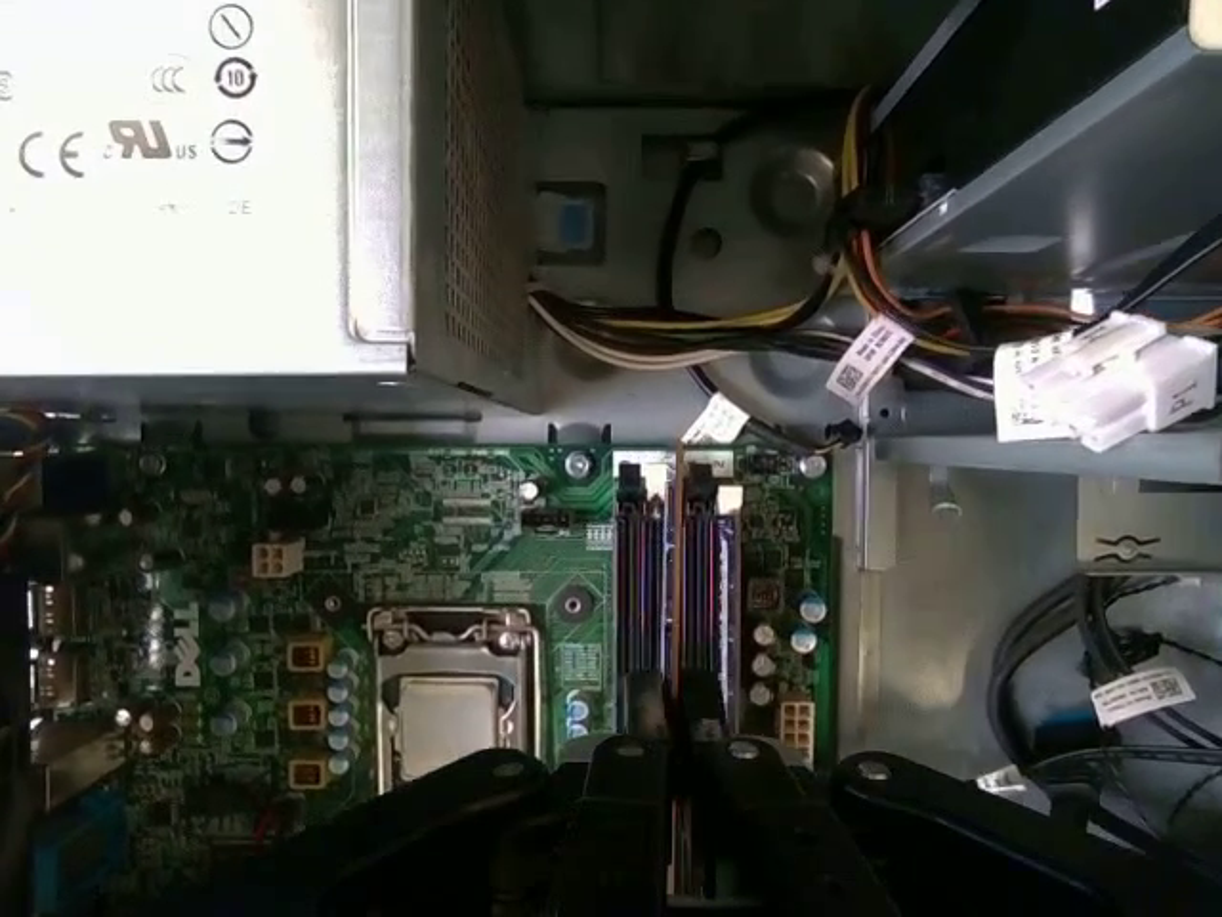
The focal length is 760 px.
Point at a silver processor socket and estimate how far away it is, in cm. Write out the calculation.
Location: (461, 679)
Edges: (376, 700), (540, 688)
Size in pixels = sqrt((540 - 376)^2 + (700 - 688)^2) = 164 px
Physical size ≈ 5.0 cm
Distance = focal length * physical size / size in pixels = 760 * 5.0 / 164 = 23.2 cm
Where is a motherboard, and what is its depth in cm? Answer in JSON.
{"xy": [281, 631], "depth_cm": 23.5}
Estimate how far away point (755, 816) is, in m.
0.093
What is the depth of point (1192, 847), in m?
0.252
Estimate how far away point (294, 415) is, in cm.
23.7
